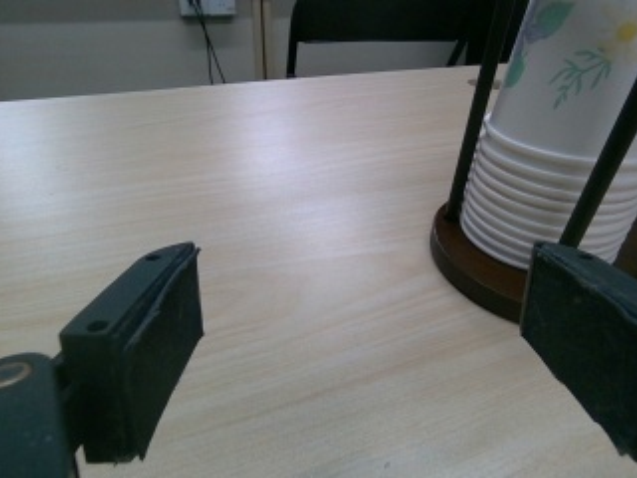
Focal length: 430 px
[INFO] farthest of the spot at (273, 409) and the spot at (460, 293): The spot at (460, 293)
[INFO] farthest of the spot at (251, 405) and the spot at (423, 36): The spot at (423, 36)
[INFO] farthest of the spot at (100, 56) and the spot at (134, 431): The spot at (100, 56)
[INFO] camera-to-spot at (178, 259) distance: 0.083 metres
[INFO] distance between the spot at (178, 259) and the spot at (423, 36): 1.103 metres
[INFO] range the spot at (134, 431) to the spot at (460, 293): 0.162 metres
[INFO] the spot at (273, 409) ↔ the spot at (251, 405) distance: 0.008 metres
